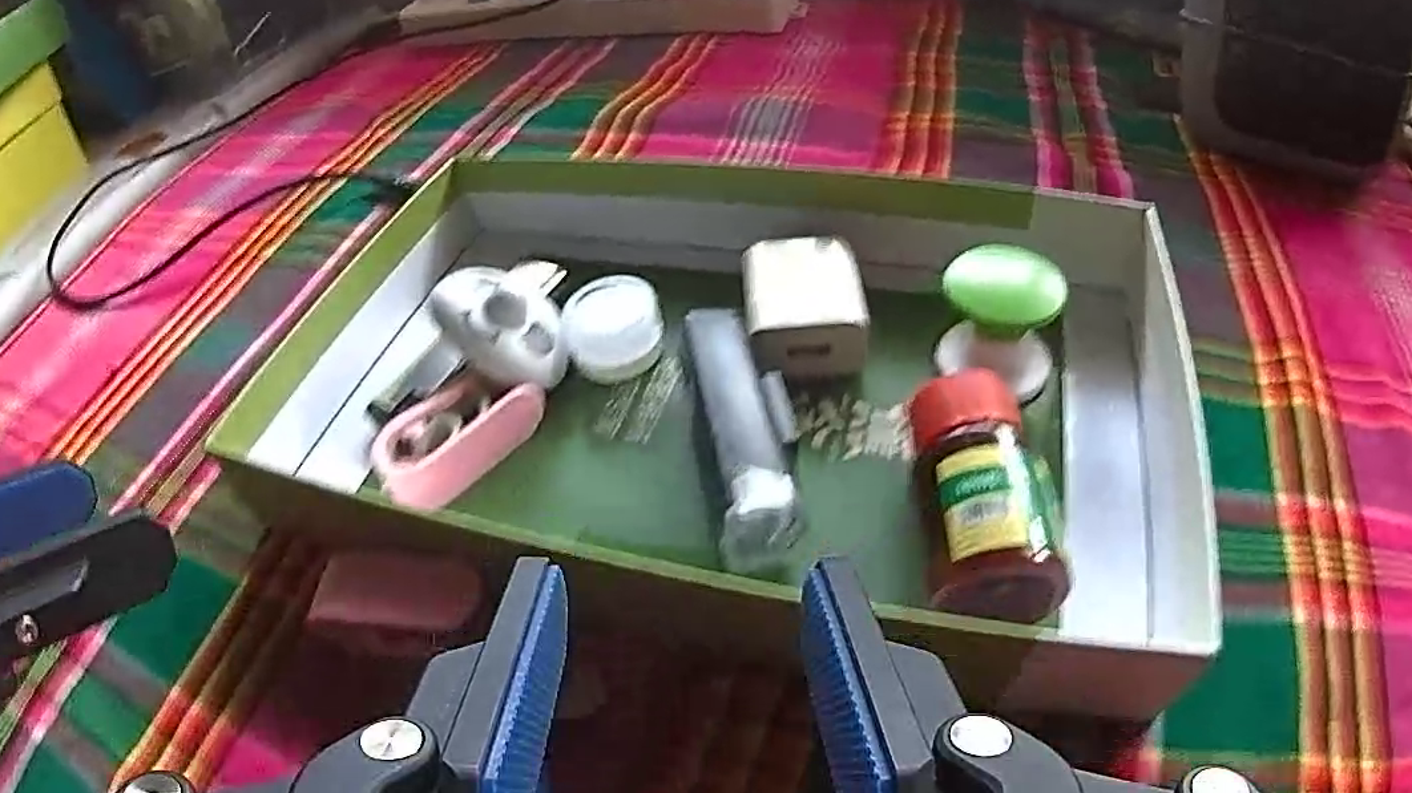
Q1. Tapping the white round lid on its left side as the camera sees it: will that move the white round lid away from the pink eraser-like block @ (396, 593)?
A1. yes

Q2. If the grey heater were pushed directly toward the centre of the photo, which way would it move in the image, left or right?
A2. left

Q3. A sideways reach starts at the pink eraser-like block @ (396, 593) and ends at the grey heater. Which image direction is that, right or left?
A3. right

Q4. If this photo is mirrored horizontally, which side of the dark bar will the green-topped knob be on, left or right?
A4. left

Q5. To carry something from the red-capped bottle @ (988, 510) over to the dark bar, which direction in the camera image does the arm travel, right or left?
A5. left

